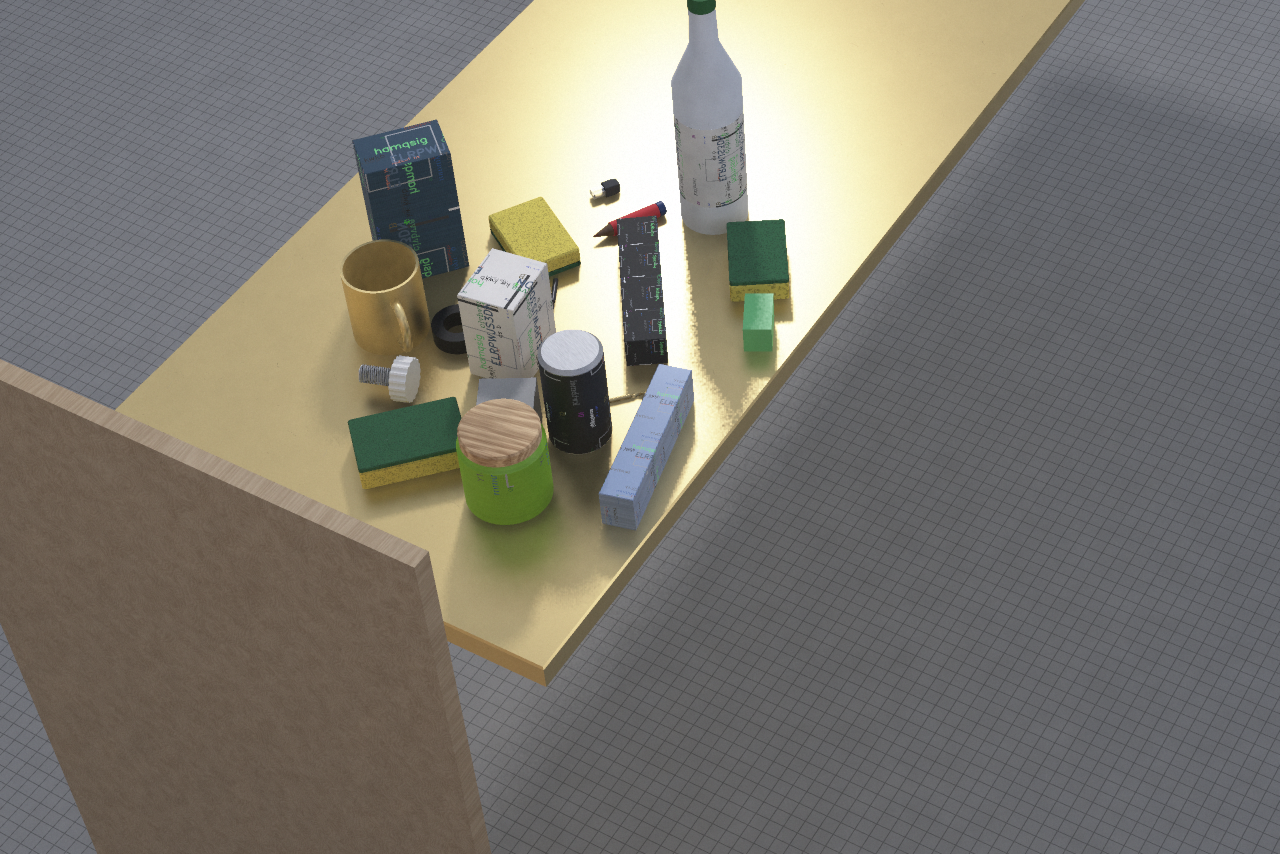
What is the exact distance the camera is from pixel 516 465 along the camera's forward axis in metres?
2.323

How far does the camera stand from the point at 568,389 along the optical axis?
2.368m

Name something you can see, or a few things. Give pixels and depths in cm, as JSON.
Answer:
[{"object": "jar", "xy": [504, 462], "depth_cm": 231.4}]

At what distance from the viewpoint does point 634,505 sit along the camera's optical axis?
234.0 cm

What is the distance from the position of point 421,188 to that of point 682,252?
30.1cm

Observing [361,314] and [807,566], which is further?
[807,566]

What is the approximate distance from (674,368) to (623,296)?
0.436ft

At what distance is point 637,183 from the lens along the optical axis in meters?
2.728

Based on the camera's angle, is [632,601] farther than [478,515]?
Yes

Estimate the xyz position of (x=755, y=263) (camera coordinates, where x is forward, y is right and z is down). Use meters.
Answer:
(2.576, 0.125, -0.176)

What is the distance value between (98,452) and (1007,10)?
52.05 inches

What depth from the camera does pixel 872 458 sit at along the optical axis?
3572 millimetres

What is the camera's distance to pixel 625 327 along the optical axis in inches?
98.93

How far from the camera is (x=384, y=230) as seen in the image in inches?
101.48

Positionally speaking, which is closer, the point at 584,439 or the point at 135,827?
the point at 584,439

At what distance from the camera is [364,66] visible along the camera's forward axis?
4320mm

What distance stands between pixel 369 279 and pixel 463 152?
0.897 feet

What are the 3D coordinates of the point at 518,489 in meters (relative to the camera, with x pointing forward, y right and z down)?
(2.341, -0.119, 0.061)
